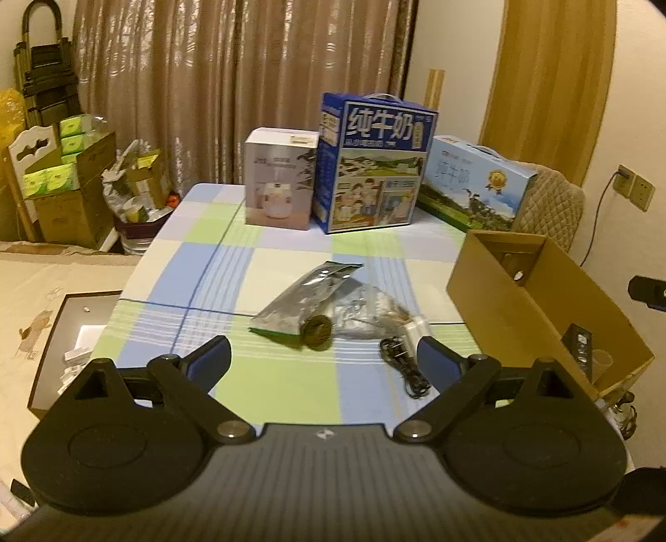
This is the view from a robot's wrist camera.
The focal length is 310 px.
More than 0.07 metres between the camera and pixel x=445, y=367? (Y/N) Y
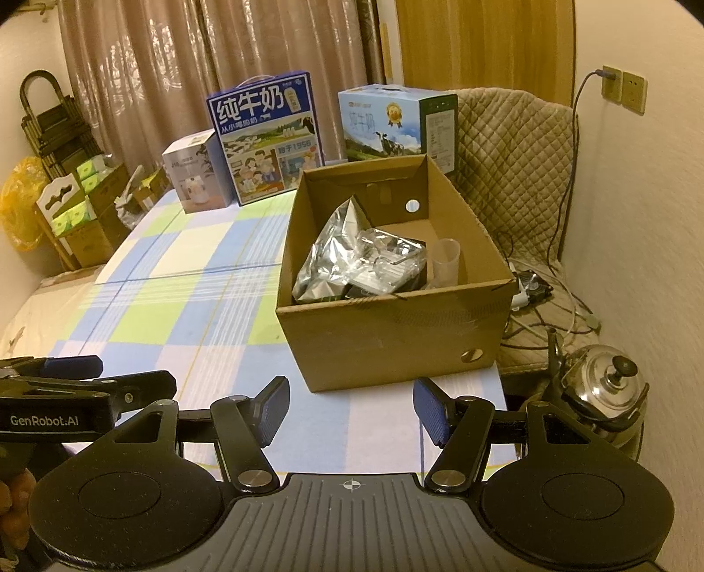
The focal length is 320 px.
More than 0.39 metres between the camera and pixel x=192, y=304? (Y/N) Y
